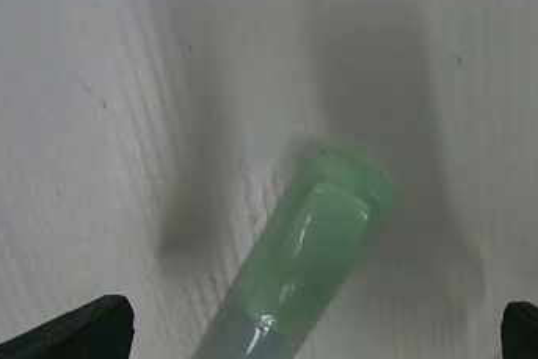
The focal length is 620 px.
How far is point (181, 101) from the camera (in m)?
0.15
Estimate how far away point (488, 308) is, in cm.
16.4
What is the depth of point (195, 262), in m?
0.17
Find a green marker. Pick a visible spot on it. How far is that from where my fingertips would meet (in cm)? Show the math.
Where the fingertips would meet: at (312, 313), depth ~ 14.9 cm
Green marker: at (336, 201), depth ~ 13.9 cm
Ahead = object depth - fingertip depth = 13.9 - 14.9 = -1.0 cm
Right of the fingertips ~ 0.6 cm
Down from the fingertips ~ -2.6 cm
Distance = sqrt(ahead**2 + right**2 + down**2) = sqrt((-1.0)**2 + 0.6**2 + (-2.6)**2) = 2.8 cm
